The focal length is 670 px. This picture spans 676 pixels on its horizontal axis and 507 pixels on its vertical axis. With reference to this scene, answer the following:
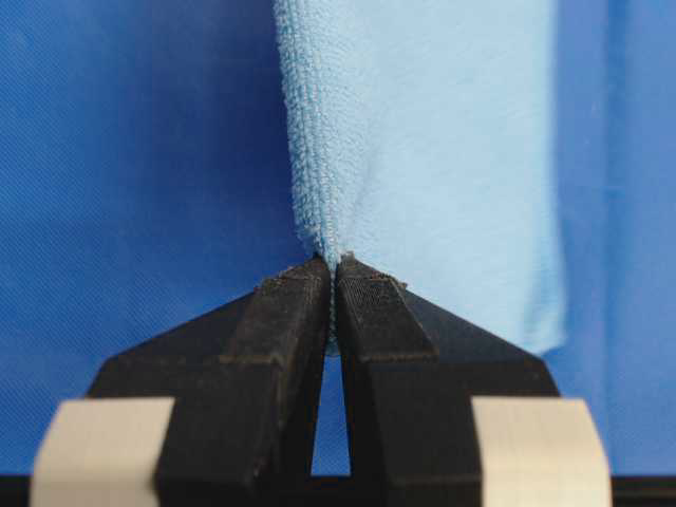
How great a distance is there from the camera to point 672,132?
0.855ft

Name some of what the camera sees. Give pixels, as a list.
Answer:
- towel (423, 158)

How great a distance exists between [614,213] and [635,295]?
3.2 centimetres

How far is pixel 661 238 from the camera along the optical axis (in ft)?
0.843

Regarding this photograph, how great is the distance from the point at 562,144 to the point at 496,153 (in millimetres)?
29

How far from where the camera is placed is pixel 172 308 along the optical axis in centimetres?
24.3

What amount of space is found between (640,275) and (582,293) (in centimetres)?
2.4

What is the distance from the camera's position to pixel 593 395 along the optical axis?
252 mm

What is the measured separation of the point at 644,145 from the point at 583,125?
2.5 centimetres

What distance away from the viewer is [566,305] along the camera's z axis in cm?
25.4

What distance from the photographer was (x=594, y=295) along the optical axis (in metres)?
0.256

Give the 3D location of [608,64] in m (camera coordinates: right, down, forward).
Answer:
(0.111, -0.072, 0.262)

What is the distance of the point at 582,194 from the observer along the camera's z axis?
25.8cm

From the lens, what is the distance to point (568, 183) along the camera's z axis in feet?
0.845

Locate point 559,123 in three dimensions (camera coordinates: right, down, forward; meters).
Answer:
(0.089, -0.048, 0.257)
